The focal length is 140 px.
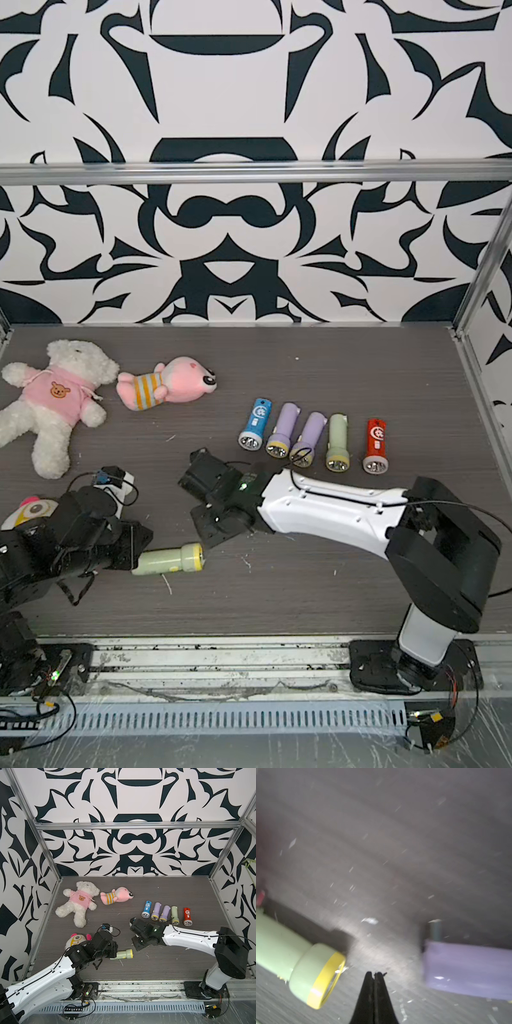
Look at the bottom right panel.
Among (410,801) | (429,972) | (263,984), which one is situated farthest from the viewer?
(263,984)

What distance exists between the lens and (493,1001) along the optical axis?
147 mm

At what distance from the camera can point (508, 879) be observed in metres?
0.137

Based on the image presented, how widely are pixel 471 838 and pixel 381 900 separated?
10.1 centimetres

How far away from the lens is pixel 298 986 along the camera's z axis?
12.0 cm

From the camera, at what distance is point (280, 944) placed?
131mm

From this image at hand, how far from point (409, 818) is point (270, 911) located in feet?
0.597

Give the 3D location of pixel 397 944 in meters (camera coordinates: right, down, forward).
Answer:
(0.014, 0.047, 0.151)

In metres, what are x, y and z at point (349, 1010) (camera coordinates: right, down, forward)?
(-0.039, 0.124, 0.162)

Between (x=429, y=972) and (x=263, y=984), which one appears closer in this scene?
(x=429, y=972)

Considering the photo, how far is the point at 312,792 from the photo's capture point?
0.148 metres

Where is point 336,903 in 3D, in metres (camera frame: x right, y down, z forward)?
(-0.052, 0.008, 0.154)

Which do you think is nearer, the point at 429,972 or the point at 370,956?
the point at 429,972

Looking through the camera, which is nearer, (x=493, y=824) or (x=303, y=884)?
(x=493, y=824)

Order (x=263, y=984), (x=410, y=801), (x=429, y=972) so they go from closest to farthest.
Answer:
(x=429, y=972), (x=410, y=801), (x=263, y=984)

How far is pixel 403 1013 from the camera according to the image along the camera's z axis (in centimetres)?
15.6

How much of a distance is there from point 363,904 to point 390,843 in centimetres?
6.5

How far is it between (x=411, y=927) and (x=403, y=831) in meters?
0.091

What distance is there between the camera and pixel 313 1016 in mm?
167

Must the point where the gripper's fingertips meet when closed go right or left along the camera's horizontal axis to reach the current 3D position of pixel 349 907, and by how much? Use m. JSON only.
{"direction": "left", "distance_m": 0.033}

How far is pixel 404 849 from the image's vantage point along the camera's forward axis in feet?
0.473

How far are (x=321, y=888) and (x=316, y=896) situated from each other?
0.010 metres

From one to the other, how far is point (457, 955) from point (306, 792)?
20.5cm

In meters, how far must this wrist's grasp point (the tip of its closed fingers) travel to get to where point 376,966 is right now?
0.064

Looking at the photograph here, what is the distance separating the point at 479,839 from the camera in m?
0.137

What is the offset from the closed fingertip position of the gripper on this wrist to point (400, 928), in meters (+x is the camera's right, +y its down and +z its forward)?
(0.021, -0.020, 0.055)

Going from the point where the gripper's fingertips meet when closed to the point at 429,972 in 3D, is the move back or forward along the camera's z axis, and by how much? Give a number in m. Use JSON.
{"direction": "forward", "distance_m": 0.025}
